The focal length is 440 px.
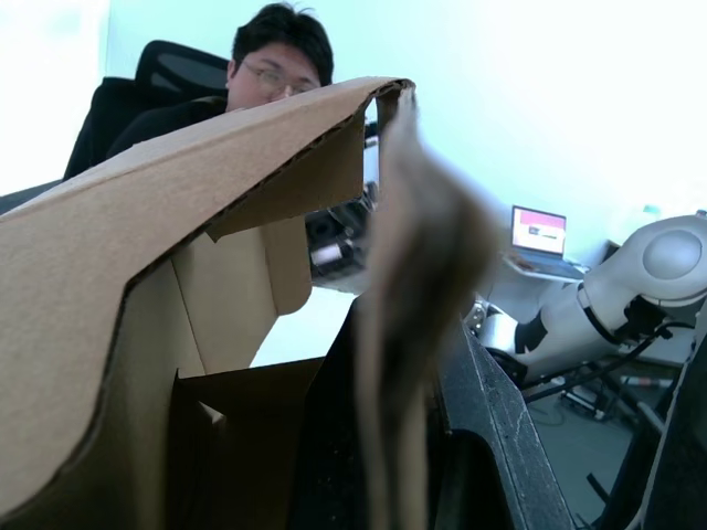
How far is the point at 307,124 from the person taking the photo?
61 mm

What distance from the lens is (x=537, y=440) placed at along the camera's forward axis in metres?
0.06

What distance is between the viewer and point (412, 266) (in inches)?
3.26

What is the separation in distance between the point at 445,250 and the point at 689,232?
309mm

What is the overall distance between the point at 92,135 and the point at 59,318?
1.00m

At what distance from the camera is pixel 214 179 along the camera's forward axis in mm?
55

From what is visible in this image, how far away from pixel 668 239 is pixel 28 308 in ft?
1.21

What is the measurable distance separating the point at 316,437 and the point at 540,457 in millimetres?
32

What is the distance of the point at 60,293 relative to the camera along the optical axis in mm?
65

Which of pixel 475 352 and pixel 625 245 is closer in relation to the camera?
pixel 475 352

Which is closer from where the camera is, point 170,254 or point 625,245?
point 170,254

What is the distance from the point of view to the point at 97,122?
89.8 cm

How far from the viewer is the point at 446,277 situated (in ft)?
0.27

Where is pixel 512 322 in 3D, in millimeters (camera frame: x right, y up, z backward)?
(159, -61, -440)

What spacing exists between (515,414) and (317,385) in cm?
3.0

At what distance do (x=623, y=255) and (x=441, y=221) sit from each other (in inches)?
12.44

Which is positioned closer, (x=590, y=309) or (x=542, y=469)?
(x=542, y=469)

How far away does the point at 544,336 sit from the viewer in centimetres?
39.3

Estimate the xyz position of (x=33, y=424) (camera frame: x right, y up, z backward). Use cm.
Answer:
(-4.3, -2.2, -5.8)

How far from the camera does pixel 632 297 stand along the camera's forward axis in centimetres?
33.0

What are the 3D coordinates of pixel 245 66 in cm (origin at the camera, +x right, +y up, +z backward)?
(-21.5, 39.0, -86.8)
